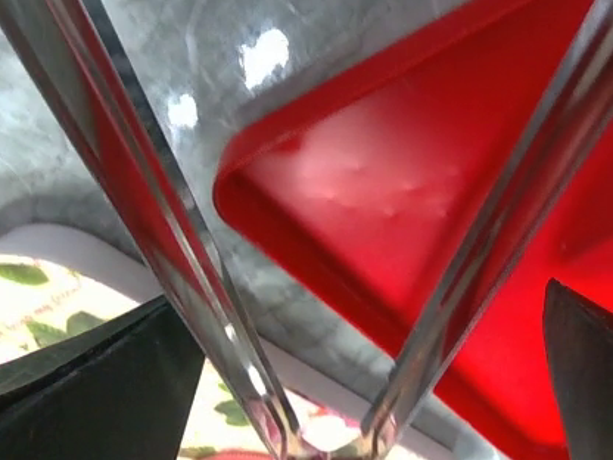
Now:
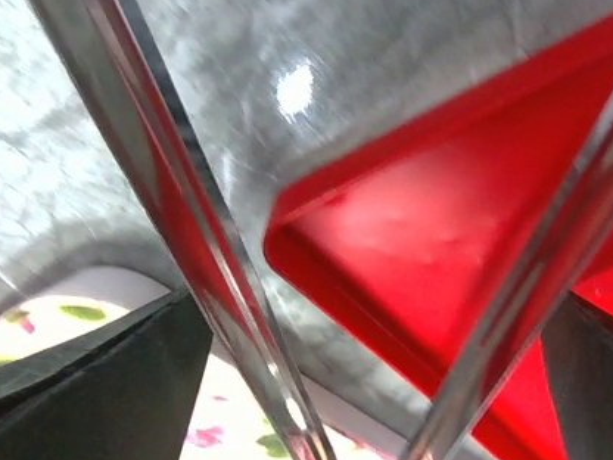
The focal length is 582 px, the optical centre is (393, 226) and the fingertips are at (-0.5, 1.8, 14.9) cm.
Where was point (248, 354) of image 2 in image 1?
[203, 319]
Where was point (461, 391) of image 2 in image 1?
[423, 351]
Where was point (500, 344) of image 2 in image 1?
[461, 302]
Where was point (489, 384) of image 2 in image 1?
[450, 343]
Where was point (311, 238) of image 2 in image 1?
[265, 188]
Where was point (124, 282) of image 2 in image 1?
[64, 240]
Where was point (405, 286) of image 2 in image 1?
[366, 241]
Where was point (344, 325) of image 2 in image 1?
[303, 284]
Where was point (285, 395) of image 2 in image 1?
[244, 362]
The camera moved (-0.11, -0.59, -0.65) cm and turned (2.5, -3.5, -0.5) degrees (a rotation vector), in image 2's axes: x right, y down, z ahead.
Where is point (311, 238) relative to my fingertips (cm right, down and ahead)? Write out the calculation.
Same point in image 1: (265, 188)
Lens distortion: small
Corrected for the turn = (265, 188) rotated by (-2.5, 3.5, 0.5) degrees = (302, 213)
Parallax in y = 213 − 238 = -25 px
Pixels from centre = 213 − 226 = -13 px
Depth = (focal length × move down − pixels from centre × move ahead) ÷ parallax = (582 × (-0.59) − (-13) × (-0.65)) ÷ (-25) = (-343.38 − 8.45) ÷ (-25) = -351.83 ÷ (-25) = 14.1 cm
Right of the camera = (x − centre x) × depth ÷ focal length = (311 − 393) × 14.1 ÷ 582 = -2.0 cm
Down from the camera = (y − centre y) × depth ÷ focal length = (238 − 226) × 14.1 ÷ 582 = 0.3 cm
From the fingertips = (right, down, depth) − fingertips = (-2.0, 0.3, 14.1) − (-0.5, 1.8, 14.9) = (-1.5, -1.5, -0.8) cm
Between the fingers? maybe
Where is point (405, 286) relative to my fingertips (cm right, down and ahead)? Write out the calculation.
Same point in image 1: (366, 241)
Lens distortion: small
Corrected for the turn = (366, 241) rotated by (-2.5, 3.5, 0.5) degrees = (401, 266)
Parallax in y = 266 − 286 = -20 px
Pixels from centre = 266 − 226 = 40 px
Depth = (focal length × move down − pixels from centre × move ahead) ÷ parallax = (582 × (-0.59) − 40 × (-0.65)) ÷ (-20) = (-343.38 − (-26)) ÷ (-20) = -317.38 ÷ (-20) = 15.9 cm
Right of the camera = (x − centre x) × depth ÷ focal length = (405 − 393) × 15.9 ÷ 582 = 0.3 cm
Down from the camera = (y − centre y) × depth ÷ focal length = (286 − 226) × 15.9 ÷ 582 = 1.6 cm
From the fingertips = (right, down, depth) − fingertips = (0.3, 1.6, 15.9) − (-0.5, 1.8, 14.9) = (0.8, -0.2, 1.0) cm
Between the fingers? maybe
